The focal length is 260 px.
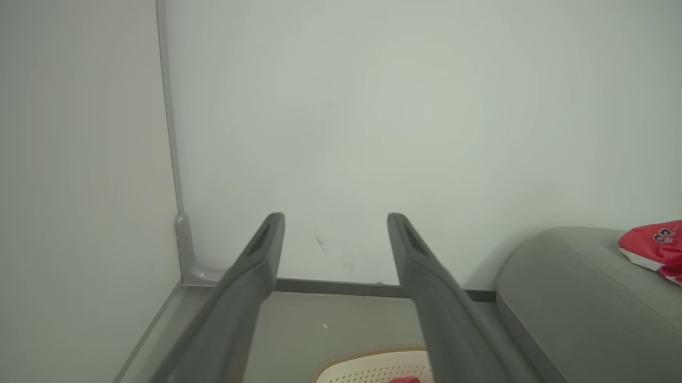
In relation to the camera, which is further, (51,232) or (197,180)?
(197,180)

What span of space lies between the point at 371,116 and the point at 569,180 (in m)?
0.545

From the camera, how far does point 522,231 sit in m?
0.716

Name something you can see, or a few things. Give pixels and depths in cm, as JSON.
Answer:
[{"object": "sofa", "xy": [581, 288], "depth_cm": 51.2}]

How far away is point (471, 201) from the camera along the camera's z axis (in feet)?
2.183

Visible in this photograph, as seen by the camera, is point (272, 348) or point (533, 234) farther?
point (533, 234)

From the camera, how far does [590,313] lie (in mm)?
481

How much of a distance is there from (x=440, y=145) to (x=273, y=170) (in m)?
0.386

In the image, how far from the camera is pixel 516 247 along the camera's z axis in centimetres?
74.0

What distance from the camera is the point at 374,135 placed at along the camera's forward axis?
576 millimetres

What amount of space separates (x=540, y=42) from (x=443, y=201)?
0.391 m

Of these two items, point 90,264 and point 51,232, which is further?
point 90,264

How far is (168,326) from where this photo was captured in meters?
0.589

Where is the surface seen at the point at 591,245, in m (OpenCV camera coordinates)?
(0.547, 0.133, 0.549)

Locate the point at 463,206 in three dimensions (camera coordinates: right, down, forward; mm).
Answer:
(315, 55, 670)

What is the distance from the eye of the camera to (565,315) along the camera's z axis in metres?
0.527

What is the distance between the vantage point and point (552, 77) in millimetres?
539

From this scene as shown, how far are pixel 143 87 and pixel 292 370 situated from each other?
2.038 ft
